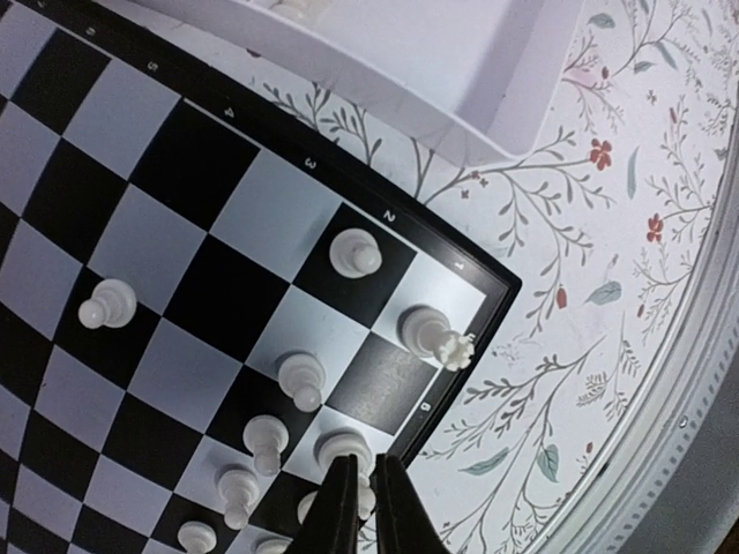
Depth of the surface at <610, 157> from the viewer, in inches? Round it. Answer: 7 inches, roughly.
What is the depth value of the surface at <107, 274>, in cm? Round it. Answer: I'd estimate 11 centimetres.
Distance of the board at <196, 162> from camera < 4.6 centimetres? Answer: nope
